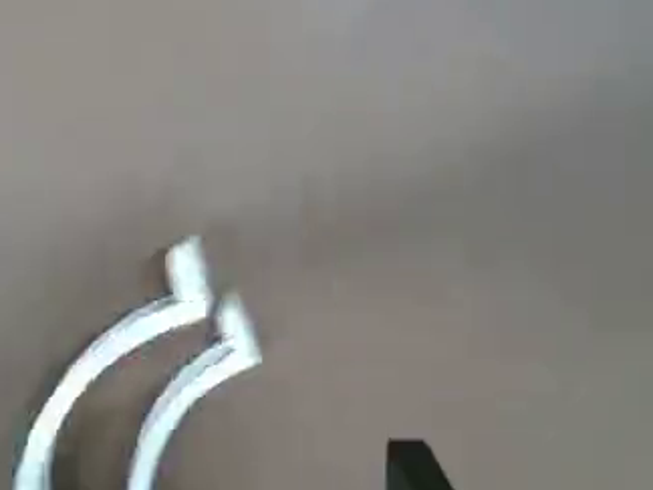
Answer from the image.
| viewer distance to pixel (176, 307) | 11 inches |
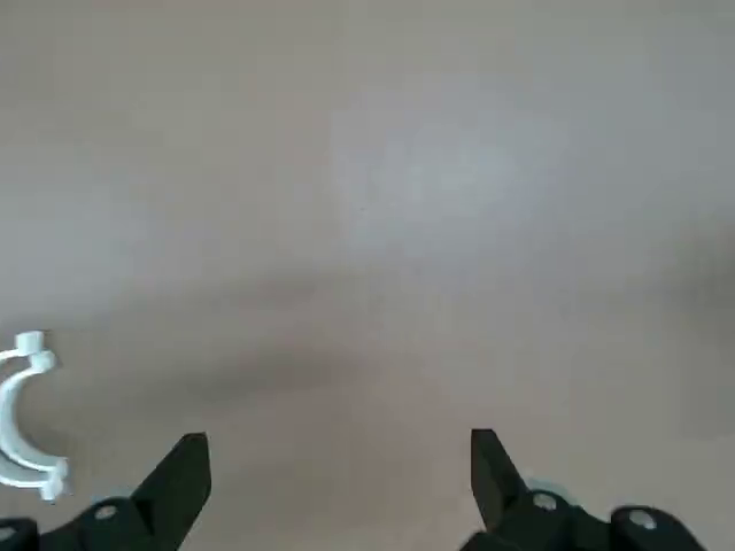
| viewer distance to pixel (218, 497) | 21 inches |
